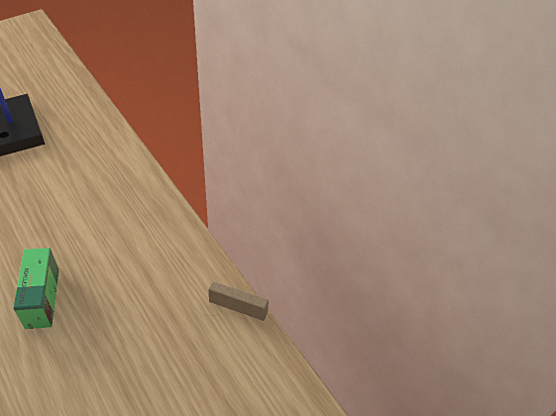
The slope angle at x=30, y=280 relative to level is 0 deg.
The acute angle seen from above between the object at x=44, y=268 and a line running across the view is 82 deg.
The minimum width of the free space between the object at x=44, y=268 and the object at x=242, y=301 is 13.6 centimetres.
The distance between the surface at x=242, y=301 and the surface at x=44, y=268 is 17.1 centimetres.
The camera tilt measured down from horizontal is 47 deg.
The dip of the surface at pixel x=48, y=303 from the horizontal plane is 90 deg.
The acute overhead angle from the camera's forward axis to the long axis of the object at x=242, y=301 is 73 deg.
